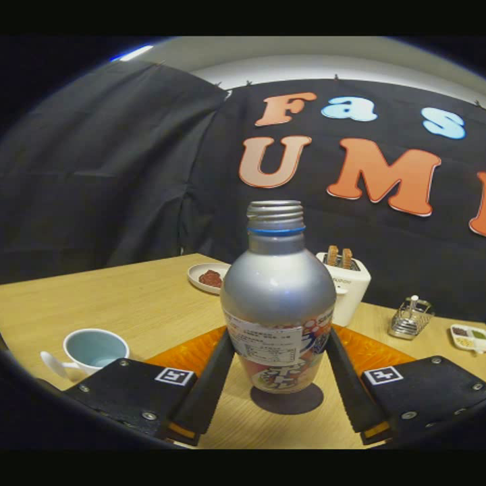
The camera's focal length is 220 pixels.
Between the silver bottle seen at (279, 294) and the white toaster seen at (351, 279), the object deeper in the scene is the white toaster.
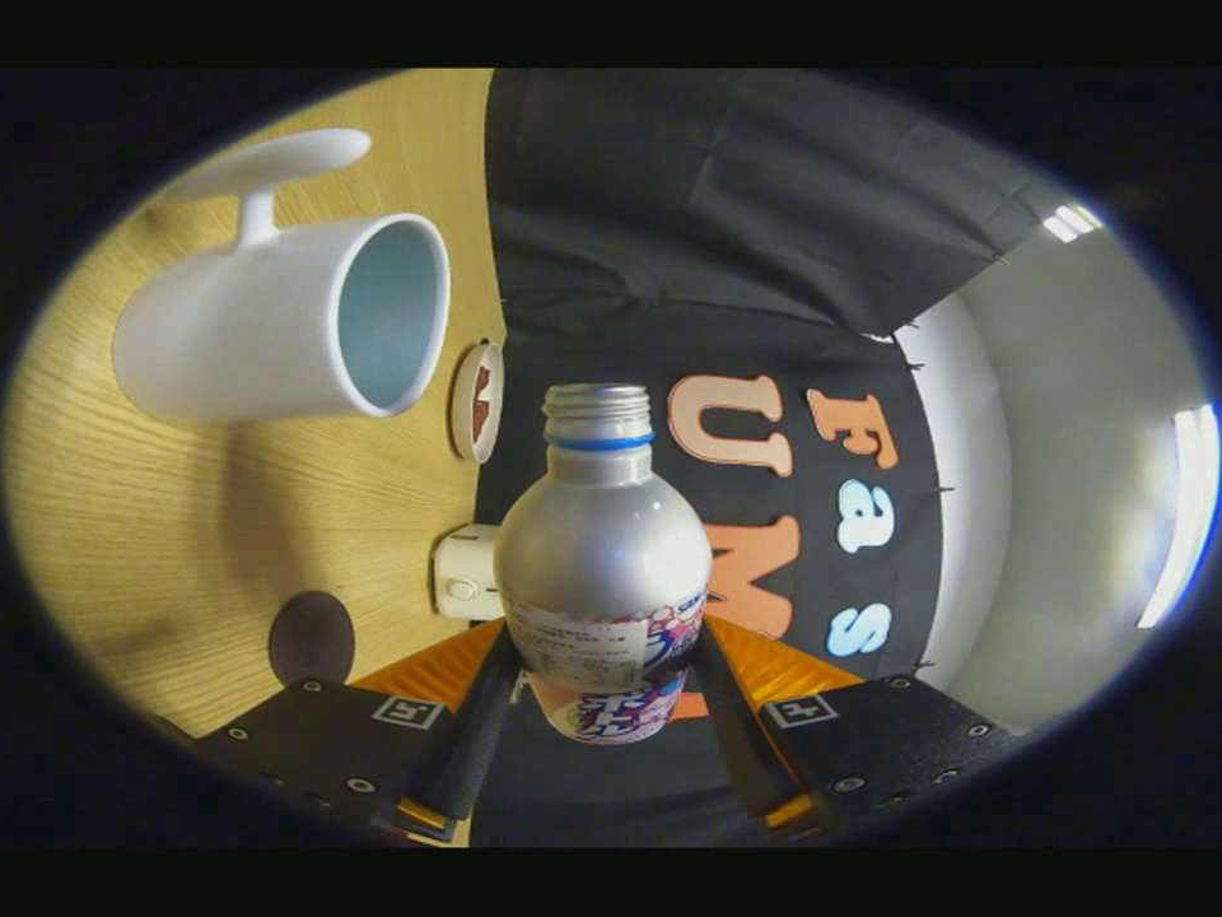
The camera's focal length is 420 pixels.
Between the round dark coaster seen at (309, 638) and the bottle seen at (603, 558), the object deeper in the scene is the round dark coaster.
